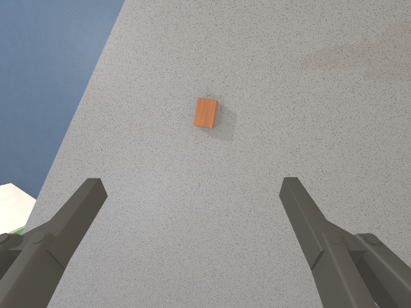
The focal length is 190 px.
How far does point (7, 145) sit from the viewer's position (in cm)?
155.7

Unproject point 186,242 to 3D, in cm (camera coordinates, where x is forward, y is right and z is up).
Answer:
(41.7, -4.3, -19.6)

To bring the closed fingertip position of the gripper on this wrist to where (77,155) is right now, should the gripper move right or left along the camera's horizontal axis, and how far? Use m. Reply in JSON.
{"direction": "left", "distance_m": 0.283}

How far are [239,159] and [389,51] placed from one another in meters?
0.315

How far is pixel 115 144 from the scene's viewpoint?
1.355 feet

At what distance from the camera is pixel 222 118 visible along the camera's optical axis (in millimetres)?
375

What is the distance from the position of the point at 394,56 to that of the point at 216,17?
317mm

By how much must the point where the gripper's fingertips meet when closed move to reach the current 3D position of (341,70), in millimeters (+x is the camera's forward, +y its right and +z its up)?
(222, 251, 170)

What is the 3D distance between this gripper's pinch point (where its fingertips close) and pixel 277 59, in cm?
33.6

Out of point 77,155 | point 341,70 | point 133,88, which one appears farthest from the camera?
point 77,155

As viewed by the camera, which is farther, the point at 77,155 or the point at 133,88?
the point at 77,155

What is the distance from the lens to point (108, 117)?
0.408 metres

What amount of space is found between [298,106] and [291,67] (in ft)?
0.237

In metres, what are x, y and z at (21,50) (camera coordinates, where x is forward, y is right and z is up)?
(1.442, -1.404, 0.791)

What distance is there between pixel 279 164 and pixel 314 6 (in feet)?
0.941

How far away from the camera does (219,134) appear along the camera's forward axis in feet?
1.246

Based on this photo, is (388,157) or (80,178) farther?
(80,178)

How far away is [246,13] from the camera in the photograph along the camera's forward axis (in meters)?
0.347

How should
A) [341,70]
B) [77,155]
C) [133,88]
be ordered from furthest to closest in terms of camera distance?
[77,155] → [133,88] → [341,70]

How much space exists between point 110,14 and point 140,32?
4.275 feet

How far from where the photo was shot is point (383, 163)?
13.59 inches

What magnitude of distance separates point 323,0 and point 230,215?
0.429 meters

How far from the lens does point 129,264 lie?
443 mm

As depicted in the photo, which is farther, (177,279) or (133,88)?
(177,279)

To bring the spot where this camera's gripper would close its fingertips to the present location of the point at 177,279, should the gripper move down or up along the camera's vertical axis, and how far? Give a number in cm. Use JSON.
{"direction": "down", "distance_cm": 26.6}

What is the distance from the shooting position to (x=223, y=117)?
375 millimetres

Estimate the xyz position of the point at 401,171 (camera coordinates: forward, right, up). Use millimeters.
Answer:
(343, 355, -32)
